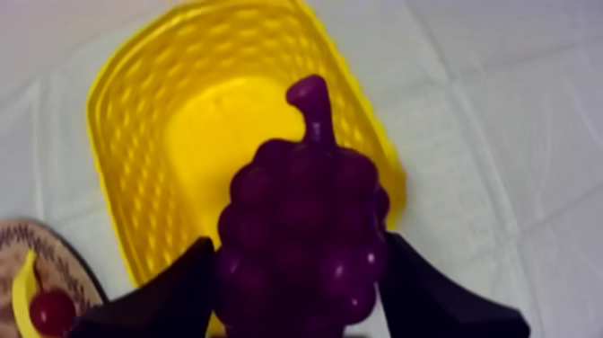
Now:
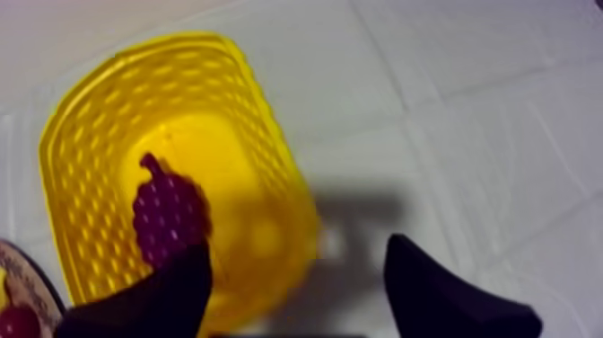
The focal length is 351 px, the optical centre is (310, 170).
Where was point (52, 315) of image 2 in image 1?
[90, 299]
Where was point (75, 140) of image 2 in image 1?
[122, 102]
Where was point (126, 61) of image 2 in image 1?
[183, 17]
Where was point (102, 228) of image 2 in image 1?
[153, 199]
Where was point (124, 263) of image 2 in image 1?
[177, 237]
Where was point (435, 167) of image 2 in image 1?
[484, 134]
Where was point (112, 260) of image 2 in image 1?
[166, 233]
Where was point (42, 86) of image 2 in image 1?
[67, 55]
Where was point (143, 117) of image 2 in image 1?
[191, 80]
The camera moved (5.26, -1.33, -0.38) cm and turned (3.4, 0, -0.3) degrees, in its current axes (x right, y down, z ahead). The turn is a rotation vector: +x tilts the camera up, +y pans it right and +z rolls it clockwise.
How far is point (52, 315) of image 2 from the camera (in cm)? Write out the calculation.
Same point in image 1: (90, 299)
Lens distortion: too large to triangulate
Estimated depth ≈ 26.1 cm
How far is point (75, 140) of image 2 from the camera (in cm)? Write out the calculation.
Same point in image 1: (122, 102)
Lens distortion: too large to triangulate
Estimated depth ≈ 24.6 cm
